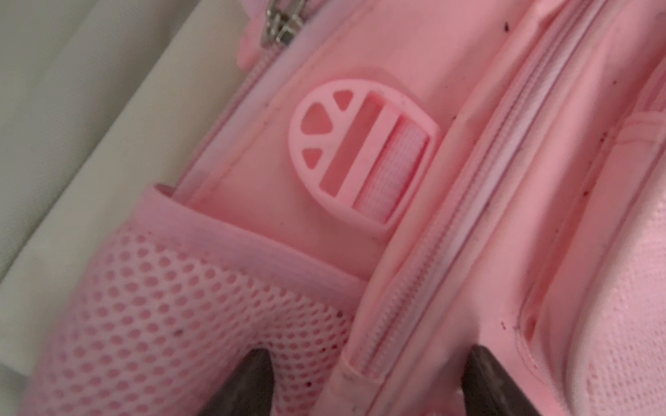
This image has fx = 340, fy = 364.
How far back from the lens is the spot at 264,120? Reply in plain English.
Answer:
That's 9.1 centimetres.
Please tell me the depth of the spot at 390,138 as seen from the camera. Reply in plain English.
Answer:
I'd estimate 9.1 centimetres.
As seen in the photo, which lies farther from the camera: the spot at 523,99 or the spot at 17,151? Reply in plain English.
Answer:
That would be the spot at 17,151.
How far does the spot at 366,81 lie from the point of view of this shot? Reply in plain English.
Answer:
Roughly 8.8 centimetres.
